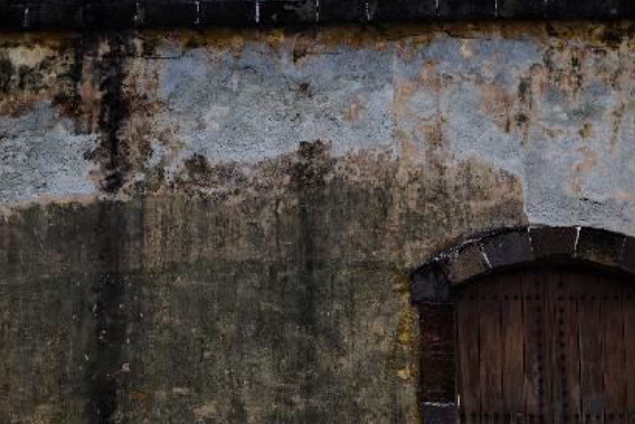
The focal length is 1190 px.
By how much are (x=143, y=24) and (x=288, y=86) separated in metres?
0.94

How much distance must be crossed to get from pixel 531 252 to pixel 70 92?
9.32ft

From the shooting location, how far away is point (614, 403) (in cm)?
664

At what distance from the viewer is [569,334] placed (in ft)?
22.0

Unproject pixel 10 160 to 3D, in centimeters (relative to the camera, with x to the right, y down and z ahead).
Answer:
(-181, -30, 695)

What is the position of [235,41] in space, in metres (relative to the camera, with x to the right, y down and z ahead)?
(-0.49, -1.01, 7.02)

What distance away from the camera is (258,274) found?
6.73 m

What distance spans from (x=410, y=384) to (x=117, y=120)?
2290 millimetres

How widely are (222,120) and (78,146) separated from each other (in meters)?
0.86

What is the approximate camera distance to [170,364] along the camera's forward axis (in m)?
6.69

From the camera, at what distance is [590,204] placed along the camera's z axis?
6.71 m

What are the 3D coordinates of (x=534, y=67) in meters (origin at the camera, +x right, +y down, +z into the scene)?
(1.25, -0.83, 6.88)

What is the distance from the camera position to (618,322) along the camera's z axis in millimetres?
6715

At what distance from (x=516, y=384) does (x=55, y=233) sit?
277 cm

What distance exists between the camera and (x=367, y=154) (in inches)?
269

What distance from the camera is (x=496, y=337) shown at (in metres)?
6.71

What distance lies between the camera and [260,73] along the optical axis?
6.96 metres

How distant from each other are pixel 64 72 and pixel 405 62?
2.02 meters
